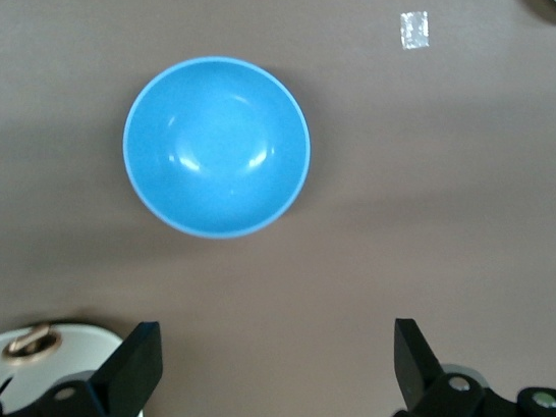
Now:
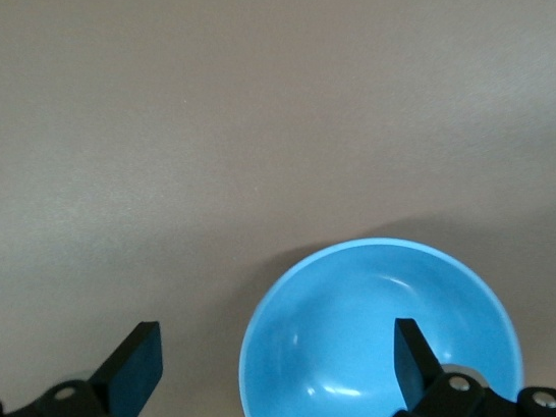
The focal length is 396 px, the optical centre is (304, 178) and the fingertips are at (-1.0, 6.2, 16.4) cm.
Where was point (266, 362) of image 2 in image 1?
[144, 127]
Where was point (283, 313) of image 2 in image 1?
[164, 96]
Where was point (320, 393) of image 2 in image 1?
[177, 161]
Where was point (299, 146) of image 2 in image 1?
out of view
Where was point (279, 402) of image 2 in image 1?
[148, 156]
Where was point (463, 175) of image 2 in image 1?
[312, 45]
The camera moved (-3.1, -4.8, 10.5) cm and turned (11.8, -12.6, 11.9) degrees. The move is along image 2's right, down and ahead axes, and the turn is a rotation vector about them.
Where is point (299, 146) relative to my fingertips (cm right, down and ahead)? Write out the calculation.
Same point in image 1: out of view, so can't triangulate
Estimated depth ~ 24.2 cm
Right of the camera = (x - centre x) * depth / focal length = (299 - 304) * 24.2 / 396 = -0.3 cm
Down from the camera = (y - centre y) * depth / focal length = (146 - 178) * 24.2 / 396 = -2.0 cm
Offset = (right, down, depth) - fingertips = (-0.3, -2.0, 24.2) - (-1.0, 6.2, 16.4) = (0.7, -8.2, 7.8) cm
Between the fingers? no
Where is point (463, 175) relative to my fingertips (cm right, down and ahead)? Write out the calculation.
Same point in image 1: (312, 45)
Lens distortion: small
With the camera's turn undone = (312, 45) rotated by (-11.8, 12.6, -11.9) degrees = (379, 121)
Disparity in x = 379 - 463 = -84 px
Pixels from centre = 379 - 304 = 75 px
Depth = (focal length * move right - pixels from centre * move ahead) / disparity = (396 * (-3.1) - 75 * 10.5) / (-84) = (-1227.6 - 787.5) / (-84) = -2015.1 / (-84) = 24.0 cm
Right of the camera = (x - centre x) * depth / focal length = (463 - 304) * 24.0 / 396 = 9.6 cm
Down from the camera = (y - centre y) * depth / focal length = (175 - 178) * 24.0 / 396 = -0.2 cm
Offset = (right, down, depth) - fingertips = (9.6, -0.2, 24.0) - (-1.0, 6.2, 16.4) = (10.6, -6.4, 7.6) cm
Between the fingers? no
